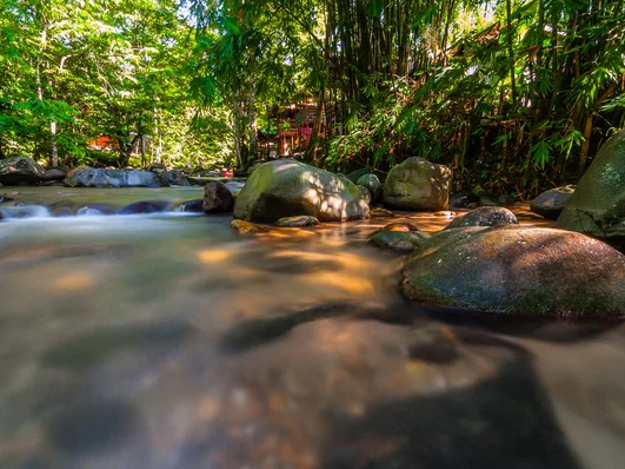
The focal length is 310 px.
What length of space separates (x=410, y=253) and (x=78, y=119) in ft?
41.6

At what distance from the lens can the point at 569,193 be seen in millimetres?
3556

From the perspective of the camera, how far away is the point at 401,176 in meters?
4.79

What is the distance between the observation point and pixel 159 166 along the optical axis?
13859 mm

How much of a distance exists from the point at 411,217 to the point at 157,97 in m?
11.9

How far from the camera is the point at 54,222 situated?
4069 mm

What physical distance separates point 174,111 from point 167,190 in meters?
6.41

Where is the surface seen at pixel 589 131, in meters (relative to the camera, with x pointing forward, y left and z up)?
(3.89, -3.34, 1.25)

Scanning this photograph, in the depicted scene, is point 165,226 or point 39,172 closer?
point 165,226

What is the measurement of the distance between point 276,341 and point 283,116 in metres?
16.5

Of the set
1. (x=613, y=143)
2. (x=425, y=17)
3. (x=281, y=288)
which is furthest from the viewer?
(x=425, y=17)

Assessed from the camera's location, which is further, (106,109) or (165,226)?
(106,109)

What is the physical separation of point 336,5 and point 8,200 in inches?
263

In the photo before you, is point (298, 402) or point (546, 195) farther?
point (546, 195)

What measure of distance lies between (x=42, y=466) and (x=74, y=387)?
28cm

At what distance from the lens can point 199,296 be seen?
165cm

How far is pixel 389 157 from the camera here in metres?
5.94

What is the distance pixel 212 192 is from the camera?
4657 mm

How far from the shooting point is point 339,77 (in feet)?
19.9

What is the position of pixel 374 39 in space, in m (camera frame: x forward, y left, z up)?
(5.73, -1.13, 3.54)

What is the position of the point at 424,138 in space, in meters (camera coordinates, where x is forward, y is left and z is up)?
(5.33, -1.88, 1.62)

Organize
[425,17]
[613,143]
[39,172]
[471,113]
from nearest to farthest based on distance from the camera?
[613,143] < [425,17] < [471,113] < [39,172]

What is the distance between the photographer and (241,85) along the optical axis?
5.55 meters
